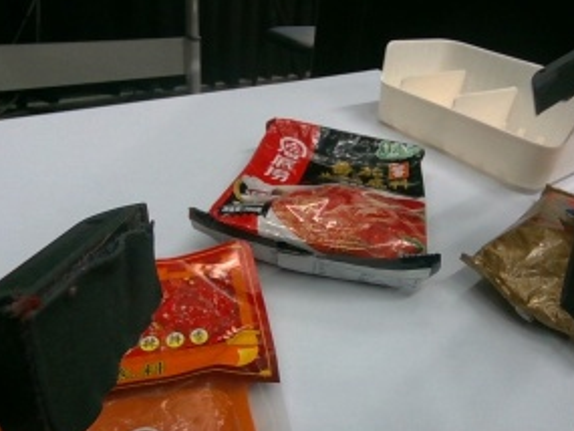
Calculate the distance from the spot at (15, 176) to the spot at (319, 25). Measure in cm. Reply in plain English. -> A straight line from the spot at (15, 176) to the spot at (319, 25) would be 141.7 centimeters long.
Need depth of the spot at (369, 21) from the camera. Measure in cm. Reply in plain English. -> From the viewpoint of this photo, the spot at (369, 21) is 135.1 centimeters away.
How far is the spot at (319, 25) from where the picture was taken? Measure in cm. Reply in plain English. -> The spot at (319, 25) lies at roughly 156.6 centimeters from the camera.
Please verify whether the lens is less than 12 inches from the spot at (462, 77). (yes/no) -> no
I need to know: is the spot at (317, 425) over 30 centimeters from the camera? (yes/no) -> no
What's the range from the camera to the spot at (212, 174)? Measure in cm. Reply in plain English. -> Measured from the camera, the spot at (212, 174) is 38.5 centimeters away.
